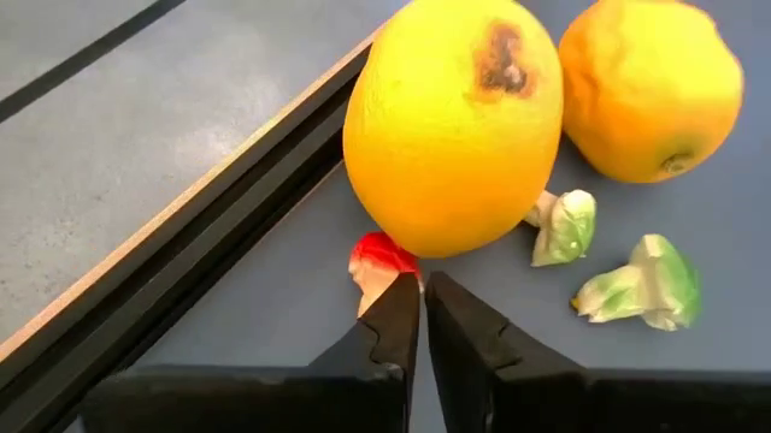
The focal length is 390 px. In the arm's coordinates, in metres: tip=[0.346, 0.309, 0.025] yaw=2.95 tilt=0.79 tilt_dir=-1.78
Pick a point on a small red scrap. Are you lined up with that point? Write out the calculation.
Small red scrap: at (380, 255)
Going straight down, the gripper lands at: (416, 312)
Error right in the image ≈ -0.012 m
Error up in the image ≈ 0.015 m
Image right, in the arm's axes = (cos(yaw), sin(yaw)) = (cos(2.95), sin(2.95)) = (-0.982, 0.190)
Image up, in the arm's axes = (-sin(yaw), cos(yaw)) = (-0.190, -0.982)
Move = error right × image right + error up × image up = -0.012 × (-0.982, 0.190) + 0.015 × (-0.190, -0.982) = (0.009, -0.017) m
New position = tip + move = (0.346, 0.309) + (0.009, -0.017) = (0.355, 0.292) m
Distance to move = √(0.009² + (-0.017)²) = 0.019 m
Lined up (within 0.02 m)? 0.019 < 0.02, so yes
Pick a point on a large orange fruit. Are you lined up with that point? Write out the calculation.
Large orange fruit: at (452, 120)
Going straight down, the gripper lands at: (416, 312)
Error right in the image ≈ 0.006 m
Error up in the image ≈ 0.034 m
Image right, in the arm's axes = (cos(yaw), sin(yaw)) = (cos(2.95), sin(2.95)) = (-0.982, 0.190)
Image up, in the arm's axes = (-sin(yaw), cos(yaw)) = (-0.190, -0.982)
Move = error right × image right + error up × image up = 0.006 × (-0.982, 0.190) + 0.034 × (-0.190, -0.982) = (-0.012, -0.032) m
New position = tip + move = (0.346, 0.309) + (-0.012, -0.032) = (0.334, 0.277) m
Distance to move = √((-0.012)² + (-0.032)²) = 0.034 m
Lined up (within 0.02 m)? 0.034 ≥ 0.02, so no
